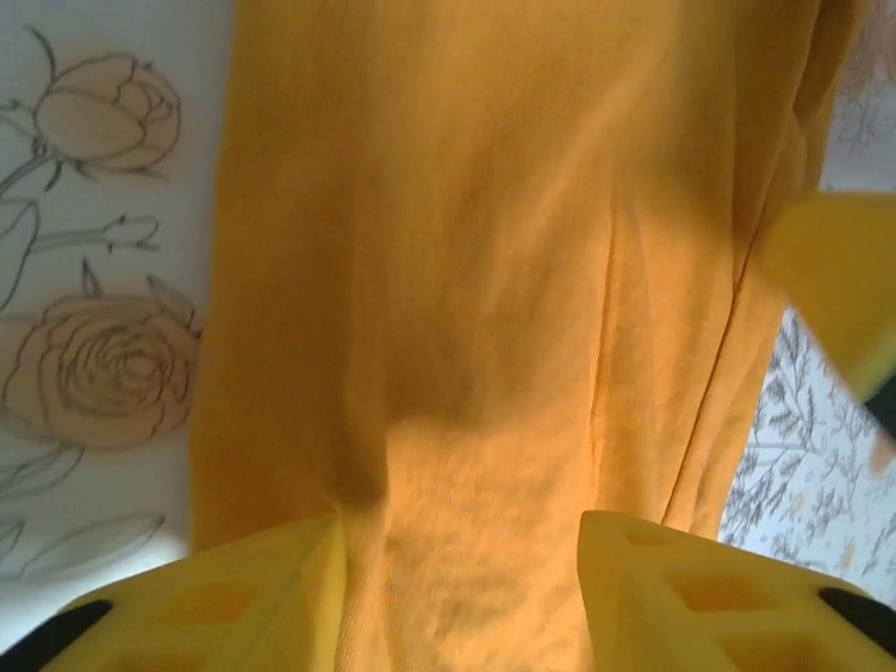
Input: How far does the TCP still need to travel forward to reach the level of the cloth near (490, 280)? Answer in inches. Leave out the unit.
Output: 1.9
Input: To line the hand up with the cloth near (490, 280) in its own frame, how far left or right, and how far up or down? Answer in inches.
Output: 0.3 to the right, then 1.2 up
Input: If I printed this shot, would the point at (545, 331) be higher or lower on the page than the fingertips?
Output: higher
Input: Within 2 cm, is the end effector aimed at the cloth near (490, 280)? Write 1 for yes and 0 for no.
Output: 0
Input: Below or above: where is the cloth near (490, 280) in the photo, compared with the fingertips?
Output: above
